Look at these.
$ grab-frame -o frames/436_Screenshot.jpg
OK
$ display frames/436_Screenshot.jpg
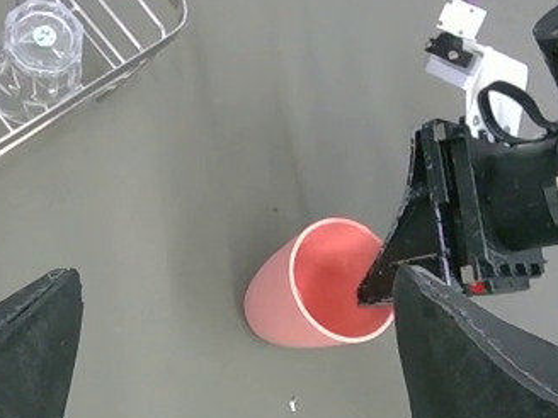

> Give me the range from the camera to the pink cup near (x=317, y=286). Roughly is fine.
466 millimetres.
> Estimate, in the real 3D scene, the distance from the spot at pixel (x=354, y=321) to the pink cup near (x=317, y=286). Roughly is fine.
42 millimetres.
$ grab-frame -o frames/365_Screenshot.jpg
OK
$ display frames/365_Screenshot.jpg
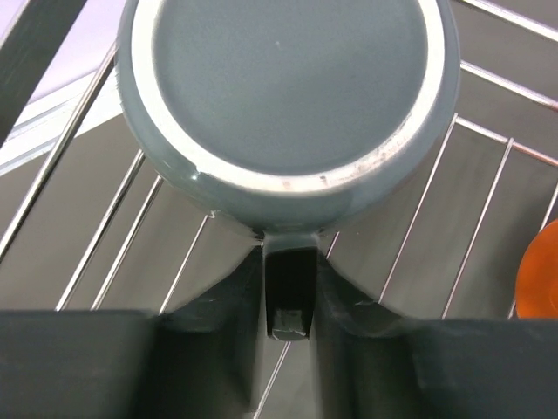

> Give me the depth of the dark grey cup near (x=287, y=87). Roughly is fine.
78 millimetres.
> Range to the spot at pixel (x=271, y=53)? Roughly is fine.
79 millimetres.
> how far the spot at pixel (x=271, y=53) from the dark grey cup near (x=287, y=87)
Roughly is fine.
9 millimetres.
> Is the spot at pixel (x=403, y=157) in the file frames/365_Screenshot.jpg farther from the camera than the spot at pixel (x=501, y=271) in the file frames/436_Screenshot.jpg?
No.
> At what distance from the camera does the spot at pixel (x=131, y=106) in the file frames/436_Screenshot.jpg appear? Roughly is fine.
502 millimetres.
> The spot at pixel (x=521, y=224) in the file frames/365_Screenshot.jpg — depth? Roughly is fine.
173 millimetres.
